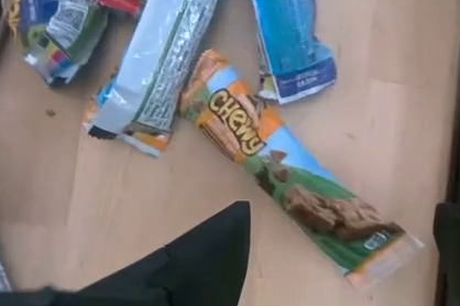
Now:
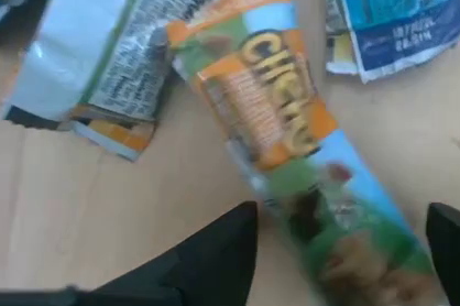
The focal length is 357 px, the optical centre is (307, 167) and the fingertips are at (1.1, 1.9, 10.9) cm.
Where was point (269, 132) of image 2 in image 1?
[233, 145]
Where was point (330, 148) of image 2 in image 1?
[272, 141]
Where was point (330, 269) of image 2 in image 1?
[288, 204]
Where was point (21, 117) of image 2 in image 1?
[96, 132]
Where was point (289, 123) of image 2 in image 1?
[242, 138]
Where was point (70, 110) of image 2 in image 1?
[126, 126]
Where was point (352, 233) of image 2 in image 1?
[292, 185]
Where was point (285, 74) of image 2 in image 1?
[234, 111]
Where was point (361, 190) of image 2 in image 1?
[292, 162]
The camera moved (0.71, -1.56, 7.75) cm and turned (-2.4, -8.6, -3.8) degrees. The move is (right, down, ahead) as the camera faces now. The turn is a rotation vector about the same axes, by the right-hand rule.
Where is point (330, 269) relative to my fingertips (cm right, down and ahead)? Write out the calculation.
In image 1: (288, 204)
Lens distortion: small
Corrected for the turn = (288, 204) rotated by (2.4, 8.6, 3.8) degrees = (340, 189)
Shift in y = 189 - 269 = -80 px
Pixels from centre = 189 - 167 = 22 px
Depth = (focal length * move down - pixels from centre * move ahead) / shift = (357 * (-1.56) - 22 * 7.75) / (-80) = (-556.92 - 170.5) / (-80) = -727.42 / (-80) = 9.1 cm
Right of the camera = (x - centre x) * depth / focal length = (330 - 307) * 9.1 / 357 = 0.6 cm
Down from the camera = (y - centre y) * depth / focal length = (269 - 167) * 9.1 / 357 = 2.6 cm
Offset = (right, down, depth) - fingertips = (0.6, 2.6, 9.1) - (1.1, 1.9, 10.9) = (-0.5, 0.7, -1.8) cm
Between the fingers? yes
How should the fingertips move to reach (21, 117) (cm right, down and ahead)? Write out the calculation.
In image 1: (96, 132)
Lens distortion: small
Corrected for the turn = (96, 132) rotated by (2.4, 8.6, 3.8) degrees = (165, 109)
Shift in x = 165 - 21 = 144 px
Pixels from centre = 165 - 307 = -142 px
Depth = (focal length * move right - pixels from centre * move ahead) / shift = (357 * 0.71 - (-142) * 7.75) / 144 = (253.47 - (-1100.5)) / 144 = 1353.97 / 144 = 9.4 cm
Right of the camera = (x - centre x) * depth / focal length = (21 - 307) * 9.4 / 357 = -7.5 cm
Down from the camera = (y - centre y) * depth / focal length = (117 - 167) * 9.4 / 357 = -1.3 cm
Offset = (right, down, depth) - fingertips = (-7.5, -1.3, 9.4) - (1.1, 1.9, 10.9) = (-8.6, -3.2, -1.5) cm
Between the fingers? no
